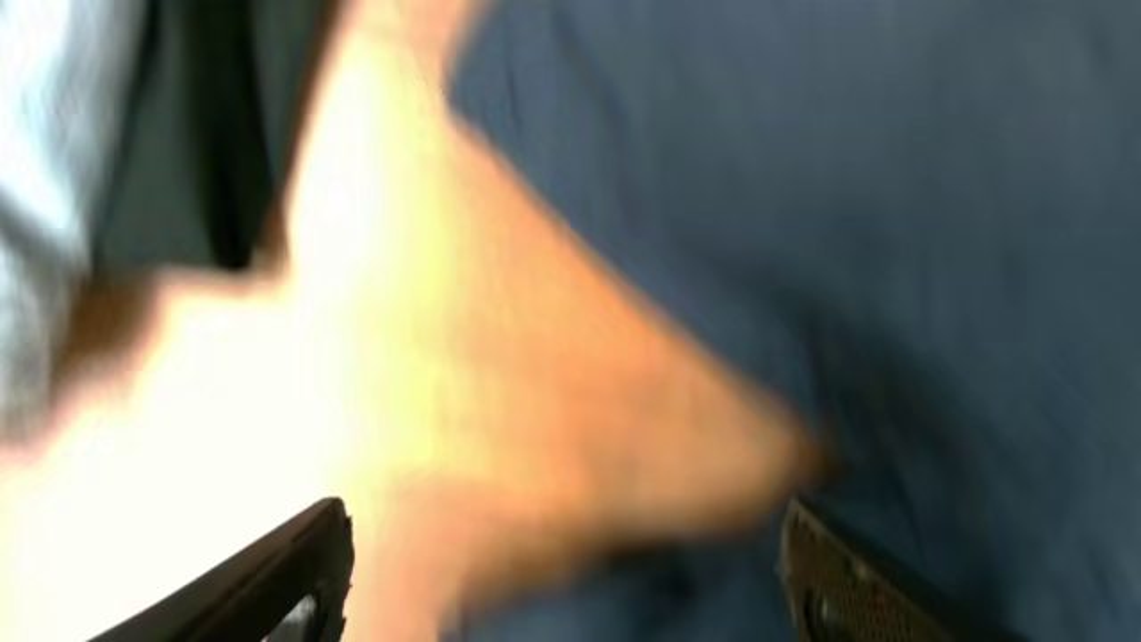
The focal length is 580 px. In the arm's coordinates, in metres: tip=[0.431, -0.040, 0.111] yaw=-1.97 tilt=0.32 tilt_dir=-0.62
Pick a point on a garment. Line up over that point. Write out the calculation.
Garment: at (842, 168)
Going straight down, the gripper lands at: (544, 368)
Error right in the picture: about 0.108 m
Error up in the picture: about 0.074 m
Picture right, in the arm's axes = (cos(yaw), sin(yaw)) = (cos(-1.97), sin(-1.97)) = (-0.389, -0.921)
Picture up, in the arm's axes = (-sin(yaw), cos(yaw)) = (0.921, -0.389)
Move = error right * picture right + error up * picture up = 0.108 * (-0.389, -0.921) + 0.074 * (0.921, -0.389) = (0.026, -0.128) m
Target = tip + move = (0.431, -0.040) + (0.026, -0.128) = (0.457, -0.168) m
Distance to move = sqrt(0.026^2 + (-0.128)^2) = 0.131 m
Lined up before the move (within 0.02 m)? 0.131 >= 0.02, so no
